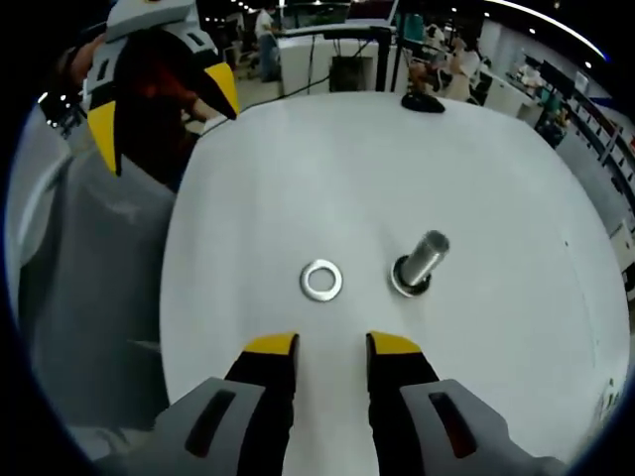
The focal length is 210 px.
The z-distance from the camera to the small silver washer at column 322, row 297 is 17 centimeters.
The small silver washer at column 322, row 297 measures 4 centimeters across.
